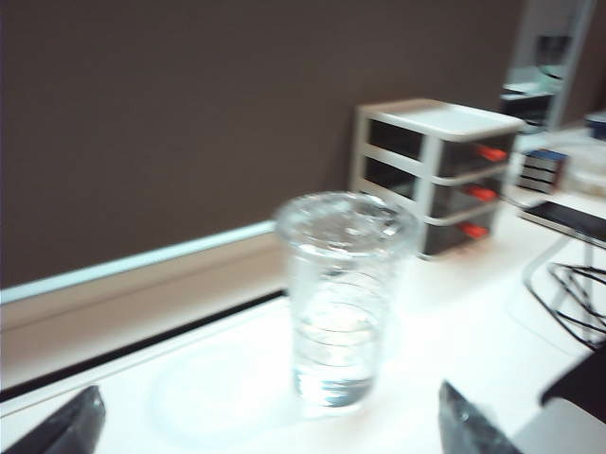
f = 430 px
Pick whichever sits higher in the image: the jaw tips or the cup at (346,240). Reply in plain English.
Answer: The cup at (346,240) is higher in the image.
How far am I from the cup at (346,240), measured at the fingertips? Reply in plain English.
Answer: Something like 172 mm.
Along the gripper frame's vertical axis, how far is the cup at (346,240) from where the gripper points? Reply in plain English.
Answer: Move 54 mm down.
